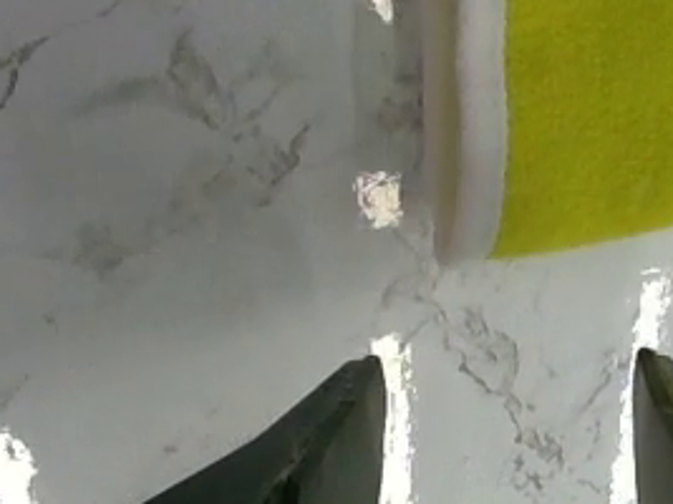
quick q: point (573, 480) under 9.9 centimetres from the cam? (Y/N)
N
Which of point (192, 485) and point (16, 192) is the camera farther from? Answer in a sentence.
Point (16, 192), it's more distant.
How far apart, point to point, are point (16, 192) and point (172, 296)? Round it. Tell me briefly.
approx 3 centimetres
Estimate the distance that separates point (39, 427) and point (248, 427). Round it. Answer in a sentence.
They're about 3 centimetres apart.
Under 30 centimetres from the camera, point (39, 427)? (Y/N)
Y
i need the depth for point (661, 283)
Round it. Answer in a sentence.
I'd estimate 19 centimetres.
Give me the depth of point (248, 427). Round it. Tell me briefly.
Depth: 18 centimetres.
